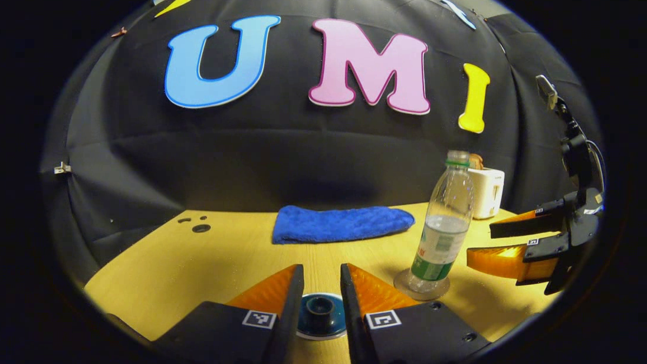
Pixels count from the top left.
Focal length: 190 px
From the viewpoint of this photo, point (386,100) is 405 mm away.
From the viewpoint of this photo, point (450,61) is 364 mm away.
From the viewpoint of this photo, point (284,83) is 362 mm away.
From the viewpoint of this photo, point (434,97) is 412 mm away.
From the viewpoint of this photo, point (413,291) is 204 mm away.
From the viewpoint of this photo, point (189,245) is 319 mm away.
